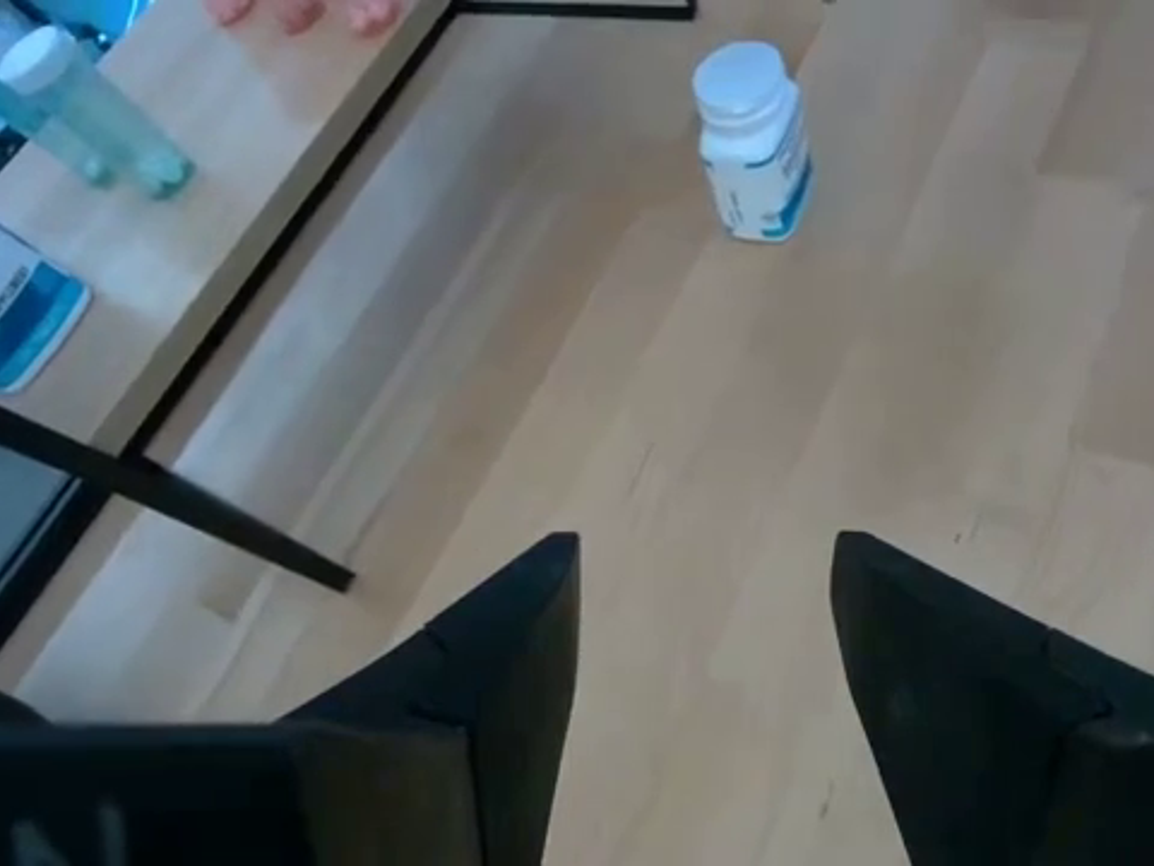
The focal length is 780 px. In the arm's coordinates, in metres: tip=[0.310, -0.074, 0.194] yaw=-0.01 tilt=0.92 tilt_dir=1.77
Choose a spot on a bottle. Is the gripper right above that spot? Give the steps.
Bottle: pixel (756, 157)
Spot straight below the gripper: (814, 776)
Gap right in the picture ~ 0.010 m, ignoring height (the point only appears left of the landing spot because of the viewpoint)
Gap up in the picture ~ 0.243 m
Picture right, in the arm's axes = (cos(yaw), sin(yaw)) = (cos(-0.01), sin(-0.01)) = (1.000, -0.010)
Picture up, in the arm's axes = (-sin(yaw), cos(yaw)) = (0.010, 1.000)
Move = gap right * picture right + gap up * picture up = 0.010 * (1.000, -0.010) + 0.243 * (0.010, 1.000) = (0.012, 0.243) m
Target = tip + move = (0.310, -0.074) + (0.012, 0.243) = (0.322, 0.169) m
Length of the move = sqrt(0.012**2 + 0.243**2) = 0.243 m
Lined up (within 0.02 m)? 0.243 >= 0.02, so no
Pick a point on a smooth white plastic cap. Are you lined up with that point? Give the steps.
Smooth white plastic cap: pixel (739, 75)
Spot straight below the gripper: (814, 776)
Gap right in the picture ~ 0.008 m, ignoring height (the point only appears left of the landing spot because of the viewpoint)
Gap up in the picture ~ 0.262 m
Picture right, in the arm's axes = (cos(yaw), sin(yaw)) = (cos(-0.01), sin(-0.01)) = (1.000, -0.010)
Picture up, in the arm's axes = (-sin(yaw), cos(yaw)) = (0.010, 1.000)
Move = gap right * picture right + gap up * picture up = 0.008 * (1.000, -0.010) + 0.262 * (0.010, 1.000) = (0.011, 0.262) m
Target = tip + move = (0.310, -0.074) + (0.011, 0.262) = (0.321, 0.188) m
Length of the move = sqrt(0.011**2 + 0.262**2) = 0.262 m
Lined up (within 0.02 m)? 0.262 >= 0.02, so no
